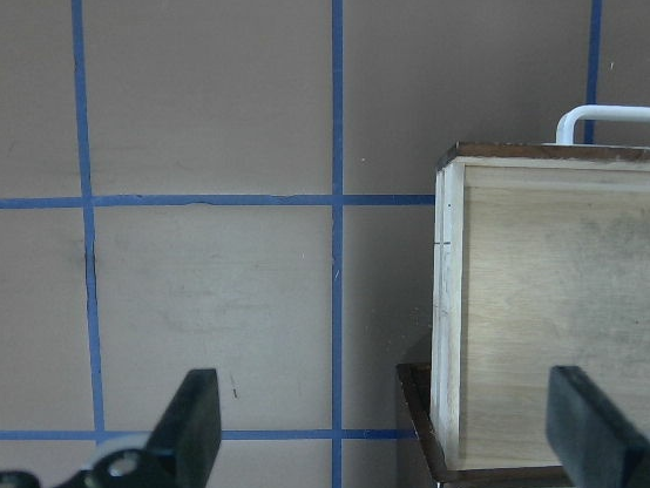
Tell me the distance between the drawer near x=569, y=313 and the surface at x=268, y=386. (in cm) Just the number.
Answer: 29.3
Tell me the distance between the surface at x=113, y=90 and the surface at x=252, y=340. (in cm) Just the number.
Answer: 27.2
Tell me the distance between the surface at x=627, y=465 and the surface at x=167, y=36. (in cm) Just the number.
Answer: 51.4
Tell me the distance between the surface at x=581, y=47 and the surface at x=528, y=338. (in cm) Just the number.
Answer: 28.5
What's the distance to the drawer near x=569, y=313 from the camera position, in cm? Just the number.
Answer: 41.5
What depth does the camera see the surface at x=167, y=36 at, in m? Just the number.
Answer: 0.512
